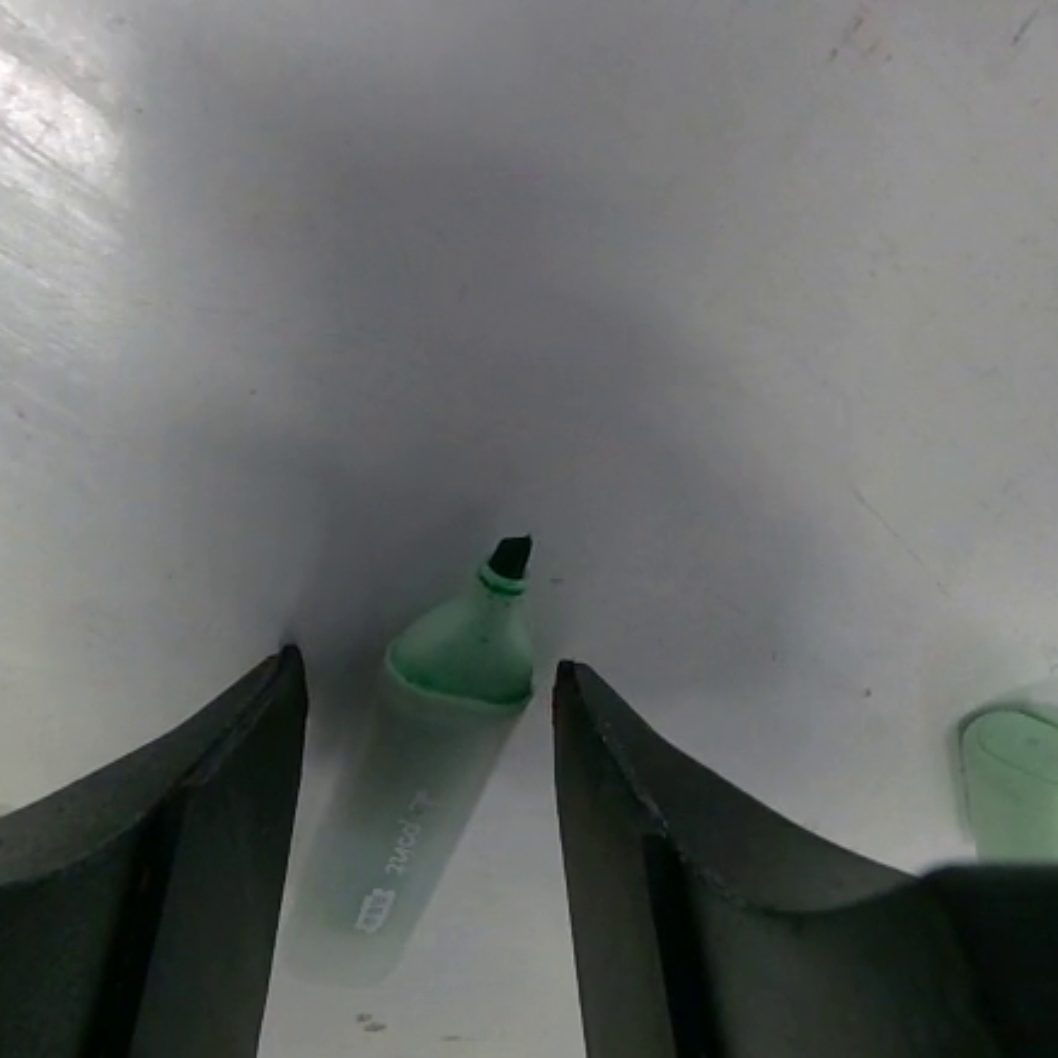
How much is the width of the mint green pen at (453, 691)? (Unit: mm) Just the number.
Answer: 22
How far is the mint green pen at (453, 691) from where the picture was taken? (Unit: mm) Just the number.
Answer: 145
